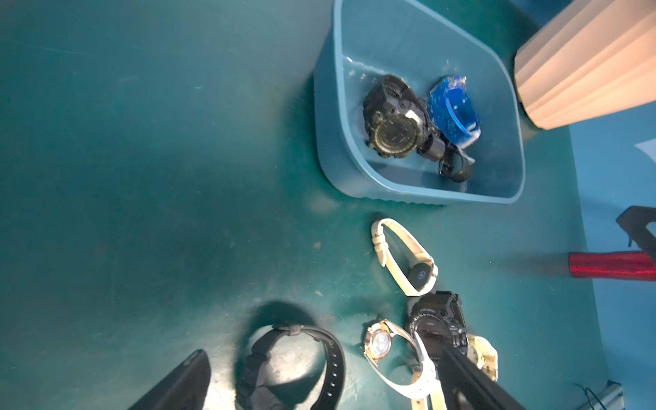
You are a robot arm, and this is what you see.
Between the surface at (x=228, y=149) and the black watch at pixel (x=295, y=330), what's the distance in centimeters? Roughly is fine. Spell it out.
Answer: fourteen centimetres
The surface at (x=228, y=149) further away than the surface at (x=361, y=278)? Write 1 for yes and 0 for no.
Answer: 0
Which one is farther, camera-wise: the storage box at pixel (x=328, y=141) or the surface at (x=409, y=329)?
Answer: the surface at (x=409, y=329)
